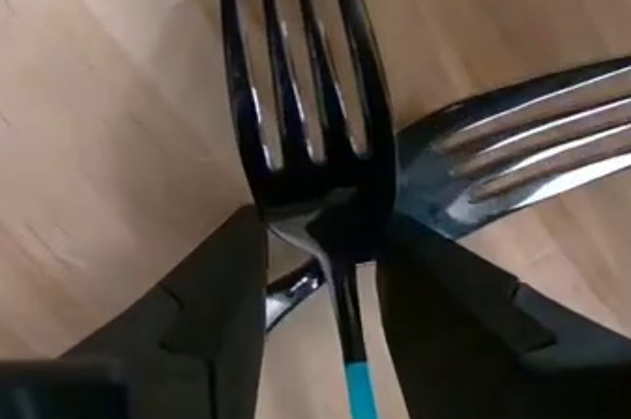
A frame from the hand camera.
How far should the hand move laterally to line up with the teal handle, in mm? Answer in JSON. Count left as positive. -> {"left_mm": -6}
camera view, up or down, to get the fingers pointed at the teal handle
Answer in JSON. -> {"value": "down"}
